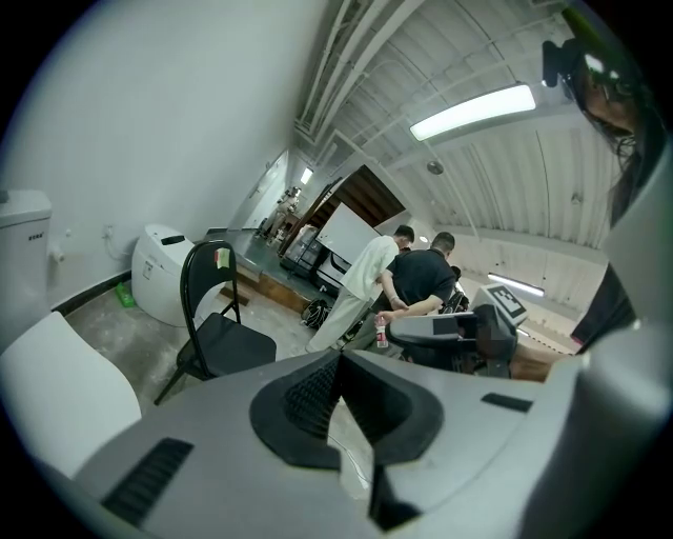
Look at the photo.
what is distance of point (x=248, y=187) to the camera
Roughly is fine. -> ~242 centimeters
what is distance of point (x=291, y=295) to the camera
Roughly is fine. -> ~235 centimeters
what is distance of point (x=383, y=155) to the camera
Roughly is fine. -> ~227 centimeters
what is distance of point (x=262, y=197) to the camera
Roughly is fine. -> ~364 centimeters
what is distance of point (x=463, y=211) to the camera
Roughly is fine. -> ~225 centimeters
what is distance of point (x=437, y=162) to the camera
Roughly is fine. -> ~145 centimeters
